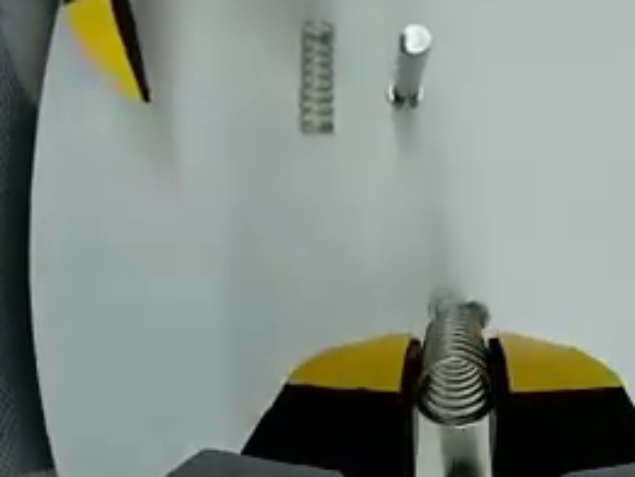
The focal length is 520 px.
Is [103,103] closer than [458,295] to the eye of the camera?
No

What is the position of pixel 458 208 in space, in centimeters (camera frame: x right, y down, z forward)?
(6.2, -1.3, 22.1)

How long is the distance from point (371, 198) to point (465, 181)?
0.141 ft

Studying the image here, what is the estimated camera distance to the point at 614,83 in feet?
0.72

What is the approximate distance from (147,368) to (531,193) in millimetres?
196

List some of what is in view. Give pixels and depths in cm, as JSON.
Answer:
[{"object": "held spring", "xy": [463, 371], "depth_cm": 11.4}]

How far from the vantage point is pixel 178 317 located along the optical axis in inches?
9.09

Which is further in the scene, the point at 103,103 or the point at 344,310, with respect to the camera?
the point at 103,103

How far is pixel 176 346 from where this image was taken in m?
0.23

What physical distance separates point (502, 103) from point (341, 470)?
0.657 ft

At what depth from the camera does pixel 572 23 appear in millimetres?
224

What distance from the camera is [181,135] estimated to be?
240 mm

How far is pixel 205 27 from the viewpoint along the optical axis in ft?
0.80

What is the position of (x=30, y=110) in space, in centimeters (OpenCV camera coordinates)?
(-17.8, -6.4, 27.4)

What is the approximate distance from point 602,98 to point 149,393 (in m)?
0.26

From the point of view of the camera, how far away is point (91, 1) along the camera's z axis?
0.555 ft

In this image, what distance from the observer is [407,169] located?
0.740 feet

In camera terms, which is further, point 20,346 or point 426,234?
point 20,346
